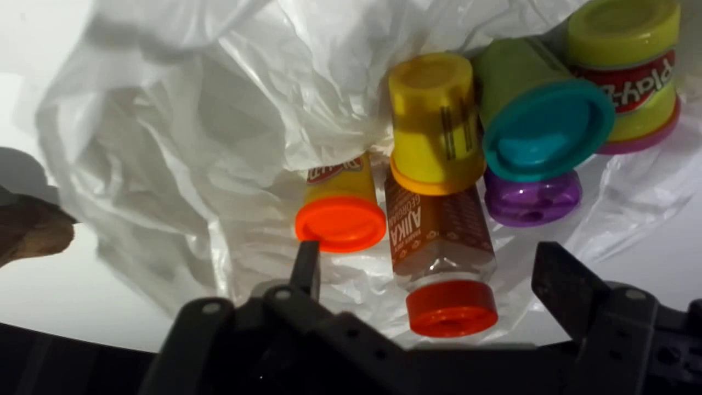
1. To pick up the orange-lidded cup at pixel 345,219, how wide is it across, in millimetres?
45 mm.
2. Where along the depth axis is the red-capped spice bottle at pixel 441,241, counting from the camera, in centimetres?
20.2 cm.
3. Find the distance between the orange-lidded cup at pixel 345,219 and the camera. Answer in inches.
8.5 in.
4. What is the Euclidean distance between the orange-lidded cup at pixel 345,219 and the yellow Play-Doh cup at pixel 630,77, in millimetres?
140 mm.
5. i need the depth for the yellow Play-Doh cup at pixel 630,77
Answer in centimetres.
16.1 cm.
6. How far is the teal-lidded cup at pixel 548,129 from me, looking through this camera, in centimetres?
16.3 cm.
